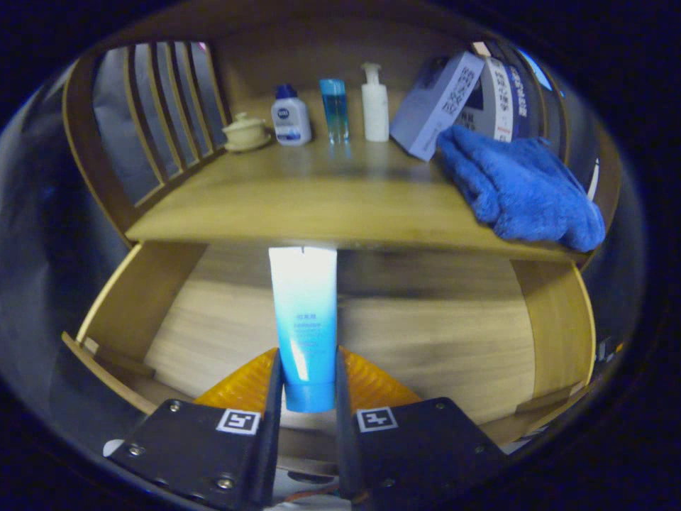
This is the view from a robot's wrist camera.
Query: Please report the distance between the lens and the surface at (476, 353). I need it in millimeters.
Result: 198 millimeters
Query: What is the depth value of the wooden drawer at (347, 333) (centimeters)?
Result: 22.6 centimeters
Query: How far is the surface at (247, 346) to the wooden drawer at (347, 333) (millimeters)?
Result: 107 millimeters
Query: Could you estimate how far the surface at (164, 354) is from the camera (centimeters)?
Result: 19.6 centimeters
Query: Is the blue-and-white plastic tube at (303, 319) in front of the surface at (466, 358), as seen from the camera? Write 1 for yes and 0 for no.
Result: 1
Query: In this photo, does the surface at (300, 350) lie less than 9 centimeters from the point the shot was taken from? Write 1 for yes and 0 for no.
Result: 0
